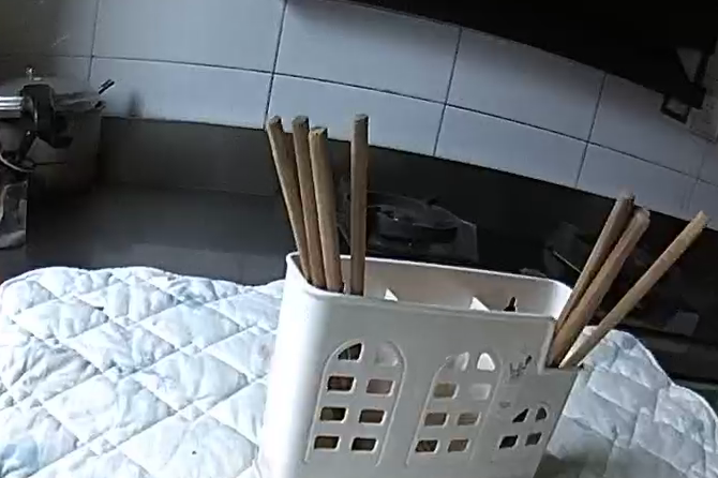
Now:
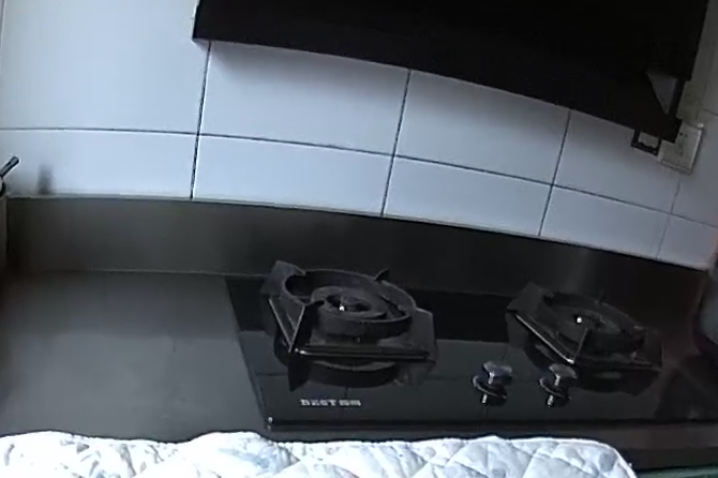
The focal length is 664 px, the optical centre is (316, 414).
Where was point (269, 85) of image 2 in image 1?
[337, 35]
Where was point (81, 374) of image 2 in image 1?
[166, 247]
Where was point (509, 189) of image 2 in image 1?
[548, 142]
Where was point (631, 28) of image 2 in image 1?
[659, 3]
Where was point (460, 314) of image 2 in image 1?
[500, 245]
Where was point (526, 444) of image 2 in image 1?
hidden
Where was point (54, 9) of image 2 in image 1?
out of view
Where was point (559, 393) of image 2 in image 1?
hidden
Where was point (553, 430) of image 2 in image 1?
hidden
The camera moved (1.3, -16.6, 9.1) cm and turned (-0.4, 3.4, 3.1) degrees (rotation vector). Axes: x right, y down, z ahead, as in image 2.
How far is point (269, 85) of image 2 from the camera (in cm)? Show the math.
Match in image 1: (337, 35)
Lens distortion: too large to triangulate
Depth by eye ≈ 94.1 cm
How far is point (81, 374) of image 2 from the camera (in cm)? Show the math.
Match in image 1: (166, 247)
Lens distortion: too large to triangulate
Depth by eye ≈ 72.5 cm
